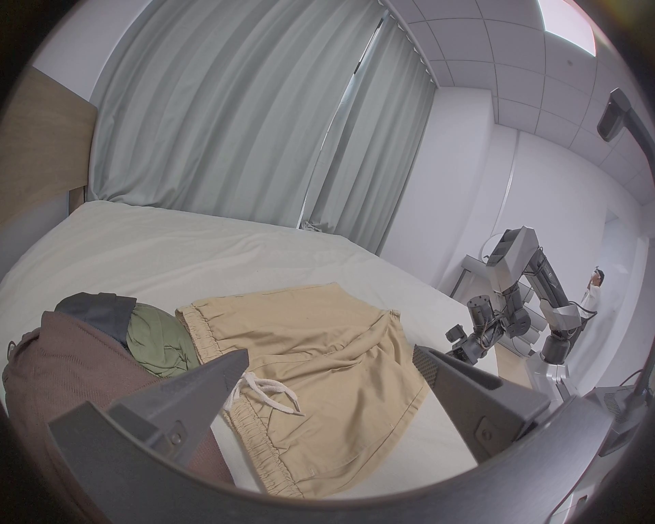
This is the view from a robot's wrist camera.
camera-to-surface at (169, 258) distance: 0.38 metres
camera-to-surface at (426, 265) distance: 2.06 metres
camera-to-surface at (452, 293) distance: 2.09 metres
